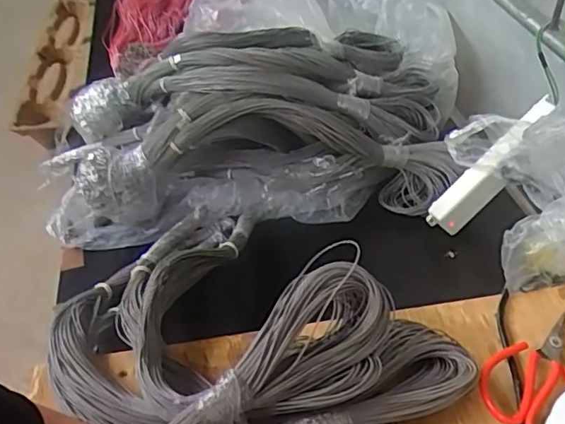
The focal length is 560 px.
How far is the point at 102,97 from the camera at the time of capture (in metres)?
0.812

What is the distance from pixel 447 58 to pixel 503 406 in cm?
55.7

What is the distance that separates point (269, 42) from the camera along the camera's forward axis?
30.40 inches

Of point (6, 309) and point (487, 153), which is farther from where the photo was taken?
point (6, 309)

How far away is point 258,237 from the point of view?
75.1 cm

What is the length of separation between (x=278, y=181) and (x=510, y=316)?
0.337 metres

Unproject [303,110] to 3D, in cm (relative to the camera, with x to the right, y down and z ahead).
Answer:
(2.6, -12.5, 69.0)

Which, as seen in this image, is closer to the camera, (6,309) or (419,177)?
(419,177)

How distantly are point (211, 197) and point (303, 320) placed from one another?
0.327 metres

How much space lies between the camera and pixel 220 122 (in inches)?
26.80

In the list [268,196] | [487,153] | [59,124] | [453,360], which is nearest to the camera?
[453,360]

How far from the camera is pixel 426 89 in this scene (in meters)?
0.816

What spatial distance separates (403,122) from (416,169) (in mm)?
71

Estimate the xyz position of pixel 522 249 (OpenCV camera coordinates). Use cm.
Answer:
(23.9, 3.7, 55.5)

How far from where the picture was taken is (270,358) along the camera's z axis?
445 millimetres

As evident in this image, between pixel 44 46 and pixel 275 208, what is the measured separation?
6.390ft

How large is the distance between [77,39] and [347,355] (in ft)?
7.519

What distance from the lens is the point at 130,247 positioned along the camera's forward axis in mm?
719

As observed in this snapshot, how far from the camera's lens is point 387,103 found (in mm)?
784

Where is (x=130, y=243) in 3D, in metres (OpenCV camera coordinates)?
(-0.194, 0.040, 0.717)

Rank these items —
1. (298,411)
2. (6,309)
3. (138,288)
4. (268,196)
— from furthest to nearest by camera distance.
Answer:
(6,309), (268,196), (138,288), (298,411)

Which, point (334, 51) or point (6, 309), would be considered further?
point (6, 309)

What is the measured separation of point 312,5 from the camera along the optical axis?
3.208 ft
